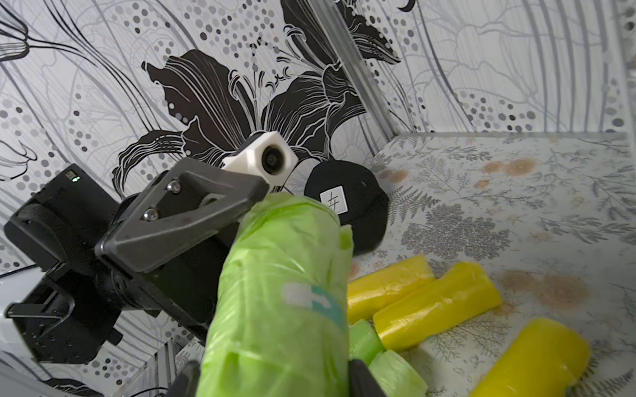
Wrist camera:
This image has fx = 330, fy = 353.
I want to know how far the spot at (53, 352) is from the camera. Tell me briefly.
Approximately 24.3 centimetres.

Estimate the true distance between the spot at (43, 177) and the spot at (620, 299). Tell me briefly.
Estimated: 83.8 centimetres.

What depth does the camera see the spot at (70, 28) at? Tell me briefly.
Estimated at 53.3 centimetres.

ok so the spot at (620, 299) and the spot at (110, 173), which one is further away from the camera in this shot
Tell me briefly.
That would be the spot at (110, 173).

Along the viewing direction, how far away is the spot at (407, 242)? Tell me briefly.
It's about 55.3 centimetres away.

distance camera the spot at (43, 177)
Tell me briefly.
Somewhere near 55.1 centimetres.

